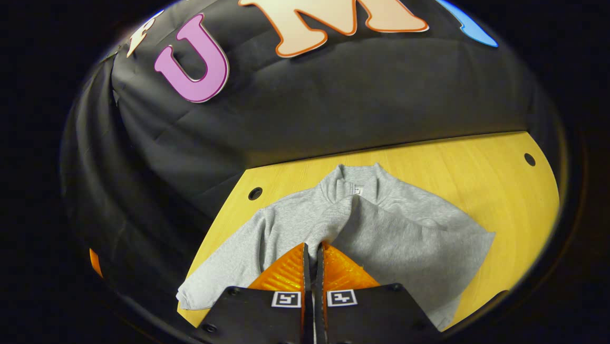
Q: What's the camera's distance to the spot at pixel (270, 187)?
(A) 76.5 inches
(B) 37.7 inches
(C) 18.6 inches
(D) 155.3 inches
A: (C)
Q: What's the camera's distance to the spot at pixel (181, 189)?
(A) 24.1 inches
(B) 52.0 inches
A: (A)
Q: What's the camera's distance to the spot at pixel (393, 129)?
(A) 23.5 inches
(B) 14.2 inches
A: (B)
